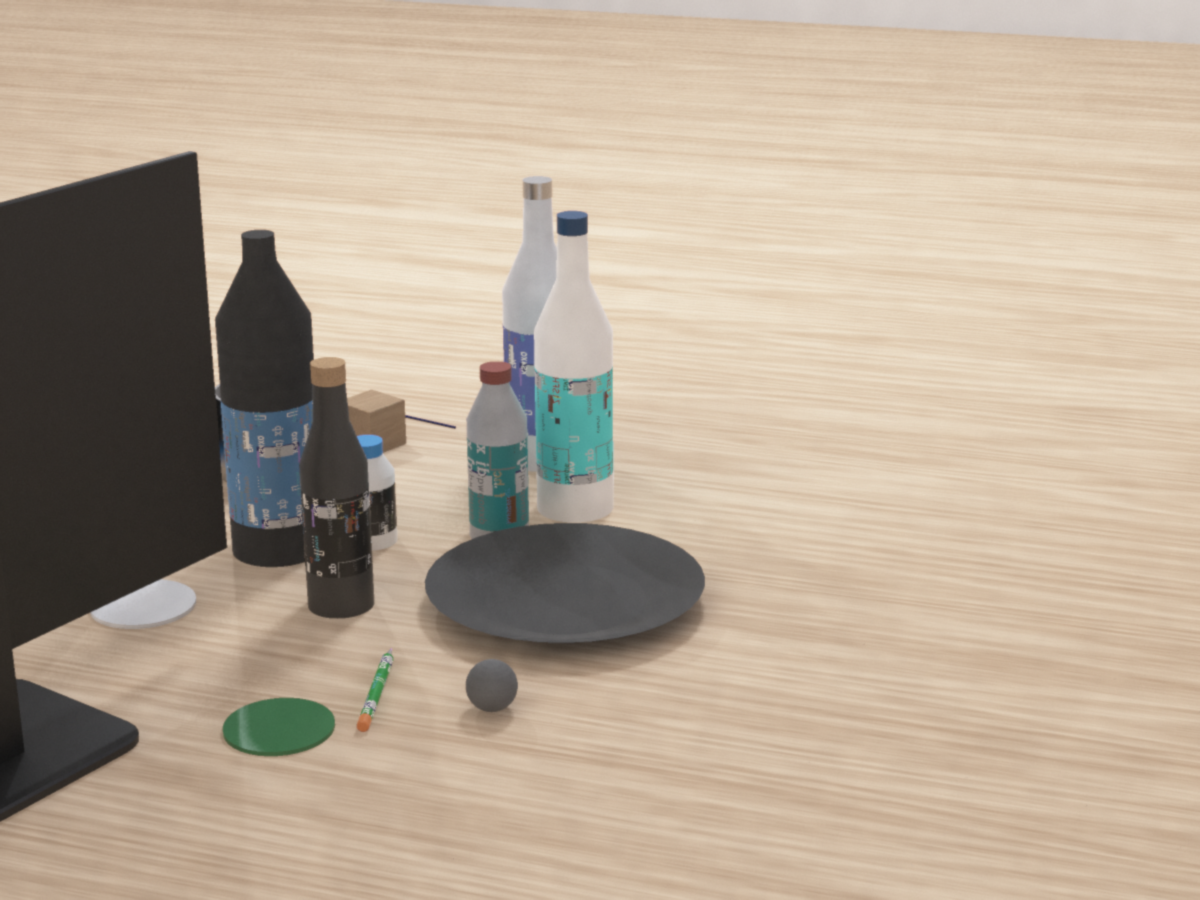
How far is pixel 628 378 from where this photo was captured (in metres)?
2.486

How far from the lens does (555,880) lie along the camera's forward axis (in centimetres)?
151.4

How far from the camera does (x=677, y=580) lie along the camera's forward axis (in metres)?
1.940

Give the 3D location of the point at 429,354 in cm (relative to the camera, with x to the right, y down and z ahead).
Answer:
(-20.5, -11.5, 256.9)

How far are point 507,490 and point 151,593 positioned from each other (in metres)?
0.343

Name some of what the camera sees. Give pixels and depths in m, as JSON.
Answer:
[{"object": "plate", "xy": [564, 582], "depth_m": 1.962}, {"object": "coaster", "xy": [148, 606], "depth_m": 1.920}]

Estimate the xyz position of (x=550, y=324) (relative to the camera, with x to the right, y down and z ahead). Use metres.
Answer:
(-0.047, -0.120, 2.039)

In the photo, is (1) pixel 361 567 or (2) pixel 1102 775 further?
(1) pixel 361 567

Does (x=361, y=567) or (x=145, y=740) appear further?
(x=361, y=567)

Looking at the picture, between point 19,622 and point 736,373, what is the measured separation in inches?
41.57

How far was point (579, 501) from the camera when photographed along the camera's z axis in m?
2.091

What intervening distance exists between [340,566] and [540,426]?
28.9cm

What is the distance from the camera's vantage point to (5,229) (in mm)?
1576

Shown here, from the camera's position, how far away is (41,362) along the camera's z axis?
1.631 metres

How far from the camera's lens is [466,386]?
2464mm

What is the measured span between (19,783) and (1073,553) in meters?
0.988

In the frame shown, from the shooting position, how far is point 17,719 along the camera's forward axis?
5.425 feet

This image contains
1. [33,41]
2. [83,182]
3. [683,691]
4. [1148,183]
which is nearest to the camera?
[83,182]
